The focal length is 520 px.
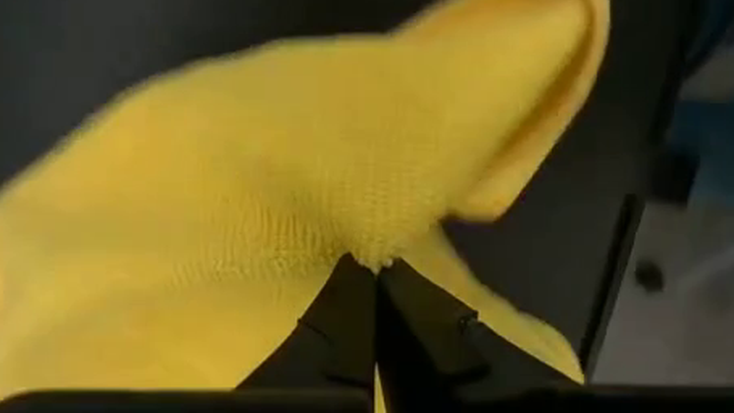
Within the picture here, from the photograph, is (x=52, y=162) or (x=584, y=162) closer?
(x=52, y=162)

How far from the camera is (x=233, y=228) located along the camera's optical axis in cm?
13.5

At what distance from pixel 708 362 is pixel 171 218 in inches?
11.04

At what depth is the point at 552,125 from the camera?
5.73 inches

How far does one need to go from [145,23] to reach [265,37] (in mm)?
41

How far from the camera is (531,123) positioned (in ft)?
0.47

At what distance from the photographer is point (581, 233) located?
0.806ft

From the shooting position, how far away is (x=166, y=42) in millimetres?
174

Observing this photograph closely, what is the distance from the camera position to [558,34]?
13.3cm

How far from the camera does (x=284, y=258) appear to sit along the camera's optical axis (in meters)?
0.13

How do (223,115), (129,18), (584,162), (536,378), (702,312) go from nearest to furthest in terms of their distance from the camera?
1. (536,378)
2. (223,115)
3. (129,18)
4. (584,162)
5. (702,312)

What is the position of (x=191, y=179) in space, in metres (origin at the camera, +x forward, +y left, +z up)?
(0.138, 0.048, 0.007)

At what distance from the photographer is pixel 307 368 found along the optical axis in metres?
0.06

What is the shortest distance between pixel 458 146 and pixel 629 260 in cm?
17.1

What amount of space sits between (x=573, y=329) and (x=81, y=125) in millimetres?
228

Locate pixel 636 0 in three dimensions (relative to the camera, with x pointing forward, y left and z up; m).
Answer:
(0.232, -0.115, 0.089)

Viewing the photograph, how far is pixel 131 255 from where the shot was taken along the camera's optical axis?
0.465 ft

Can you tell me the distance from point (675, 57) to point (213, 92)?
21.1 cm

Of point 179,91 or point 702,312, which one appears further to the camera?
point 702,312

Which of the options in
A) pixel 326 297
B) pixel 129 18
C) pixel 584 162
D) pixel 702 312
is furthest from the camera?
pixel 702 312

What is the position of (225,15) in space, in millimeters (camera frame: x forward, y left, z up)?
(178, 50, 67)

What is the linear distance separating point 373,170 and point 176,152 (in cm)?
5.7
